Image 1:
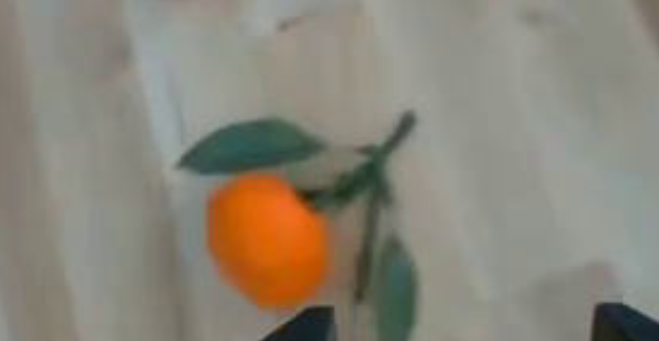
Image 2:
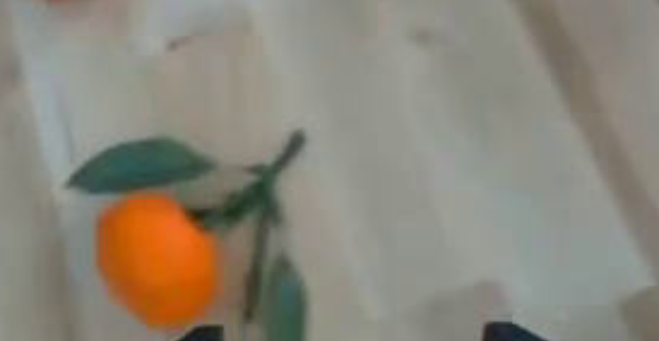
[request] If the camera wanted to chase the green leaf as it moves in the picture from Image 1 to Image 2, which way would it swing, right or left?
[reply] left
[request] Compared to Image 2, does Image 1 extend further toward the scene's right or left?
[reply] left
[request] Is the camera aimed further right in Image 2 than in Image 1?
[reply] yes
